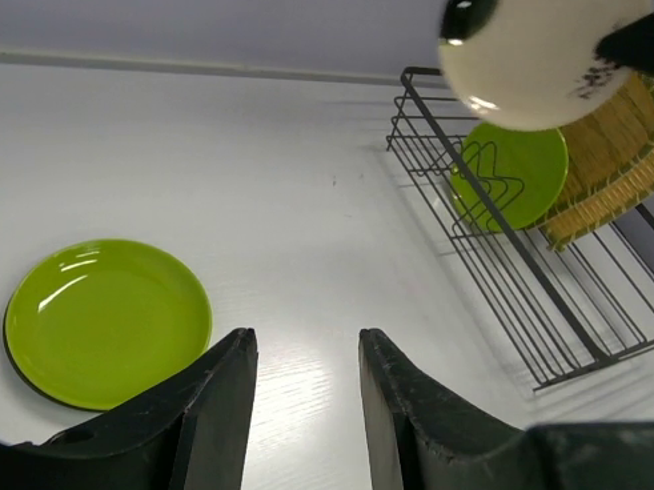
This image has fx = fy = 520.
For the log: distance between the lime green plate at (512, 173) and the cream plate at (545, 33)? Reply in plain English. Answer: Looks like 9.7 inches.
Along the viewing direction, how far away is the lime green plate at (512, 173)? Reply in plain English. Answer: About 24.9 inches from the camera.
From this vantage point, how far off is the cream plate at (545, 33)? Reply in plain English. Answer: It's roughly 15.9 inches from the lens.
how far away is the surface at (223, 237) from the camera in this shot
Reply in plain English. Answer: 20.2 inches.
